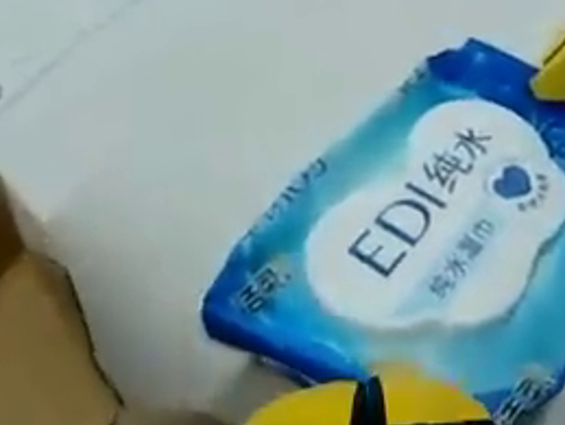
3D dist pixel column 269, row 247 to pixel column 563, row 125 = 128 mm.
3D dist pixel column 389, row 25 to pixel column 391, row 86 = 53 mm.
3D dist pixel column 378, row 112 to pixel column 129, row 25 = 217 mm.
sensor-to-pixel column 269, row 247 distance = 157 mm.
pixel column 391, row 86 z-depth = 242 mm.
